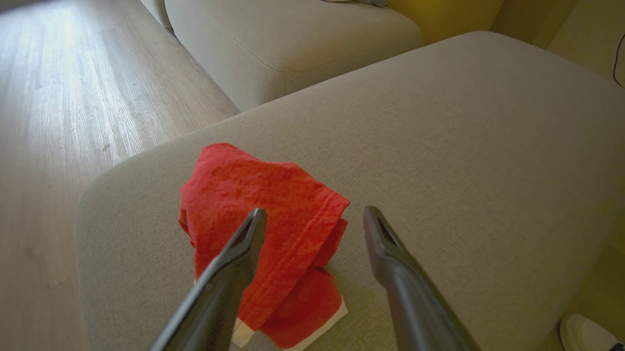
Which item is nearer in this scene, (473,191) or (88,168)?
(473,191)

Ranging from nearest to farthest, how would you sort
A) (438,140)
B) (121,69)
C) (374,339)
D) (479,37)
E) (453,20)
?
(374,339), (438,140), (479,37), (453,20), (121,69)

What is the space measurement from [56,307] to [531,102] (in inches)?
46.21

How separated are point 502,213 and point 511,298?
0.343ft

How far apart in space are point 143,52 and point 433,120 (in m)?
1.706

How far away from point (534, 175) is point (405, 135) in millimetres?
191

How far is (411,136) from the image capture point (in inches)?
15.48

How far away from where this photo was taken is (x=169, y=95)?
1.132 metres

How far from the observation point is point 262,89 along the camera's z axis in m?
0.653

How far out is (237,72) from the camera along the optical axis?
742 mm

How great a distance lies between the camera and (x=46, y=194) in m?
0.783

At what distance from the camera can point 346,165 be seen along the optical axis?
347mm

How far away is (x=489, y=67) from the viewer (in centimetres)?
55.3

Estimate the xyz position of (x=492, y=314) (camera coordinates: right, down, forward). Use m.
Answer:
(0.177, 0.136, 0.231)

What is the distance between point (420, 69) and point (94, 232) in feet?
2.155

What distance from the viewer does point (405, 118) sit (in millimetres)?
424

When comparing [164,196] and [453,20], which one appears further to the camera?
[453,20]

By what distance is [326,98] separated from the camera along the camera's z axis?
1.519 feet

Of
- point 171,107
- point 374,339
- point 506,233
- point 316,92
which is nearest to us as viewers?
point 374,339

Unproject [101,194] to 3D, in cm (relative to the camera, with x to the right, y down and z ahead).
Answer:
(-30.7, 2.8, 34.7)

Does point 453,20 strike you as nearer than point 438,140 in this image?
No

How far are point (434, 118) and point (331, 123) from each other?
0.607 ft

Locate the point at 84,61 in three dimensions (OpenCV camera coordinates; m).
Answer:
(-1.355, -0.688, 1.384)
